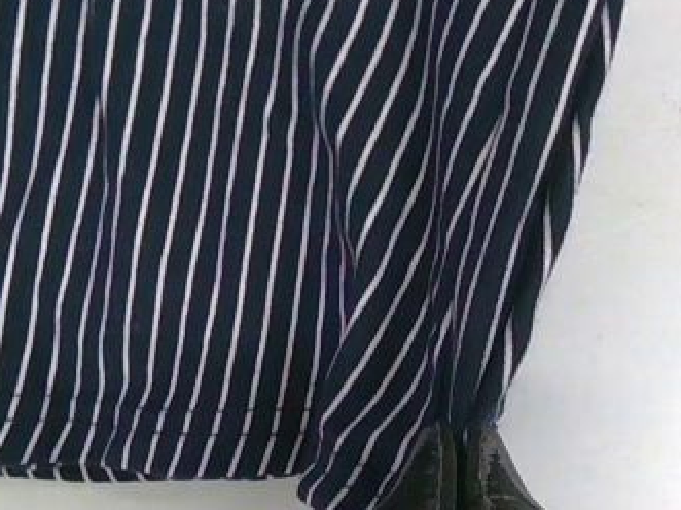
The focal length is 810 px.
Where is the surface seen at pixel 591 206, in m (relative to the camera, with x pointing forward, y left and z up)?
(0.178, -0.057, 0.011)

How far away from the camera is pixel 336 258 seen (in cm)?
18.4

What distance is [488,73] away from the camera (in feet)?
0.542

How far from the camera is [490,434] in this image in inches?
5.35

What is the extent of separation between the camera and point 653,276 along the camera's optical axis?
176 millimetres

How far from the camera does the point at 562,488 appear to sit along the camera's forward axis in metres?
0.182

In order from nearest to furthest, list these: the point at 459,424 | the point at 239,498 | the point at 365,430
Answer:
1. the point at 459,424
2. the point at 365,430
3. the point at 239,498

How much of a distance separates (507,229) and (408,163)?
31 millimetres

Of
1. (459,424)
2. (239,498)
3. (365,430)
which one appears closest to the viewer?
(459,424)

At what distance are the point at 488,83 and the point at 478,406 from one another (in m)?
0.065

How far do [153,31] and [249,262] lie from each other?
54 millimetres

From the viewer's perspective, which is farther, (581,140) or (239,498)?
(239,498)

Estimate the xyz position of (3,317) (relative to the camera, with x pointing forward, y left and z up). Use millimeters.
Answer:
(196, 76, -15)

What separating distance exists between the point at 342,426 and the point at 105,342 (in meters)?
0.058

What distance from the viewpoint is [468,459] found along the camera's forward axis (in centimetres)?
12.3

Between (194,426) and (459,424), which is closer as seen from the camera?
(459,424)

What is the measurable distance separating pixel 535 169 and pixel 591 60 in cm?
2.4

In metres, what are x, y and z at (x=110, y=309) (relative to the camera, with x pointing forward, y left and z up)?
(0.192, 0.051, -0.013)

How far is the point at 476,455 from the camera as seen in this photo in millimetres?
123

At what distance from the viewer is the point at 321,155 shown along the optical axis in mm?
185

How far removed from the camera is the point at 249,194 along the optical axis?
18.7 cm

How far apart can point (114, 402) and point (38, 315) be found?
2.6 centimetres

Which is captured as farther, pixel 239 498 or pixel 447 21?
pixel 239 498
